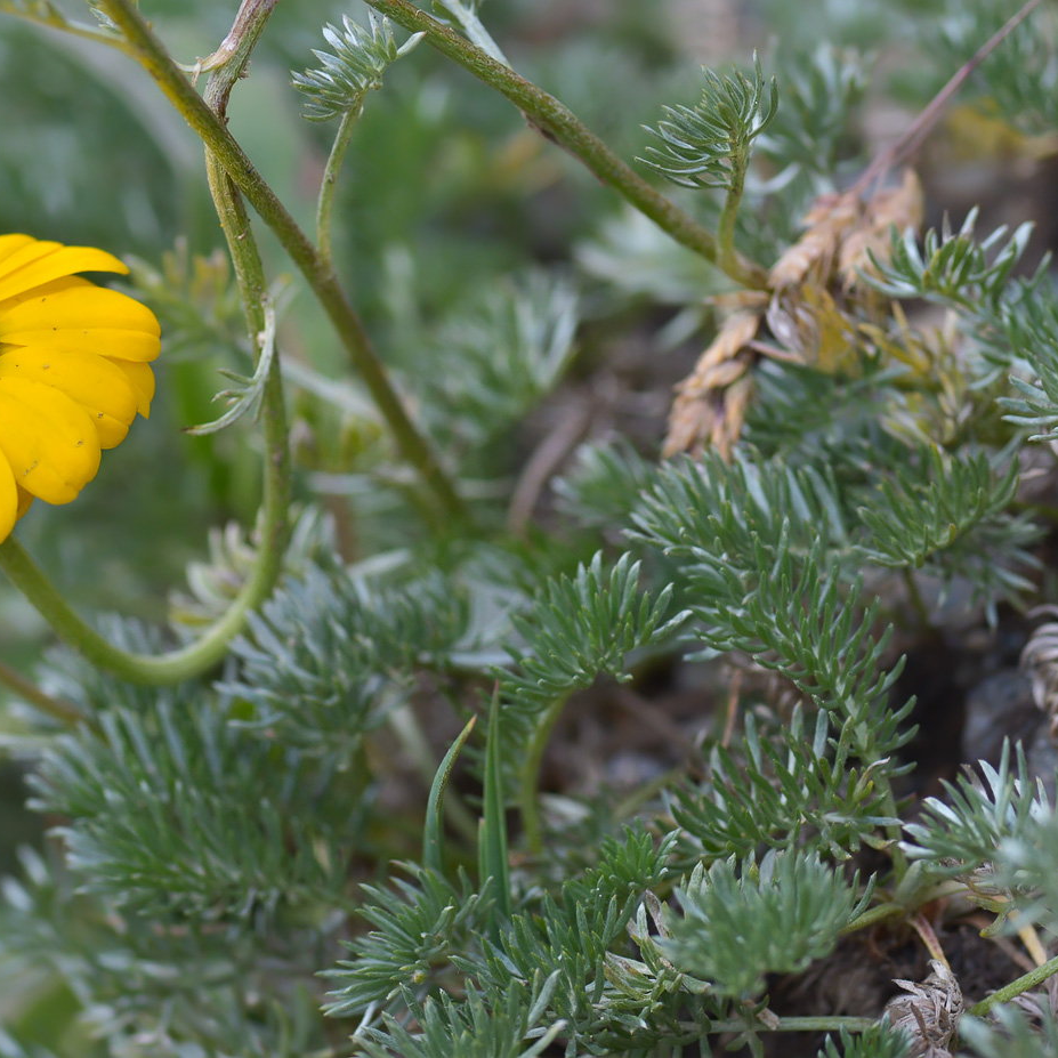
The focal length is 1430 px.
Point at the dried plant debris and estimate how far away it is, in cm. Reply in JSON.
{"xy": [793, 314], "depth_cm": 12.3}
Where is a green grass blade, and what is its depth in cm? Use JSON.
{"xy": [494, 814], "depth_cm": 11.5}
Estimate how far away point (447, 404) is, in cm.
17.6
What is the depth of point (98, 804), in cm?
13.0
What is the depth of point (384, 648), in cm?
13.0
